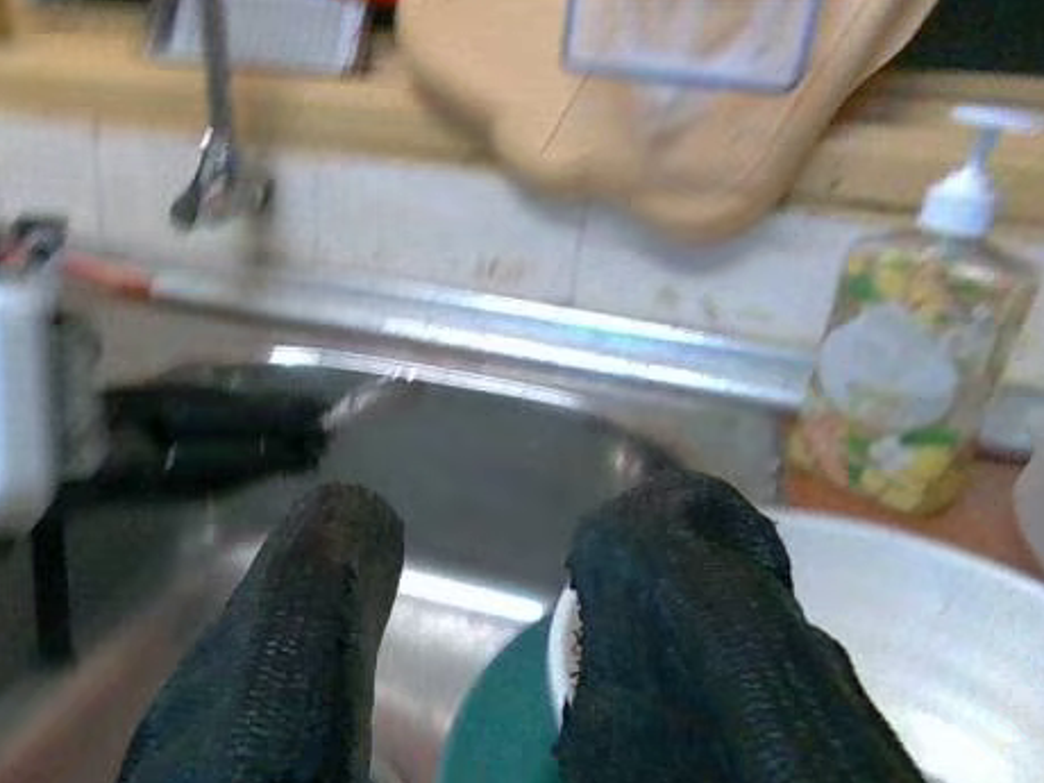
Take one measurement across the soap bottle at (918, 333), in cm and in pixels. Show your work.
Actual span ≈ 17.9 cm
Edges: (859, 491), (1004, 109)
Span in pixels = √((1004 − 859)² + (491 − 109)²) = 409 px
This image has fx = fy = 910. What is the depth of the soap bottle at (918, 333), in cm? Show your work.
Depth = focal length × actual span ÷ span in pixels = 910 × 17.9 ÷ 409 = 39.8 cm
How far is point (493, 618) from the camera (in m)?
0.563
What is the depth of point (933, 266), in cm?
39.8
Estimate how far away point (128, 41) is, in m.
0.697
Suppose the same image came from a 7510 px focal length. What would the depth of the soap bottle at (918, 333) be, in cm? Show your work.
Depth = focal length × actual span ÷ span in pixels = 7510 × 17.9 ÷ 409 = 328.7 cm
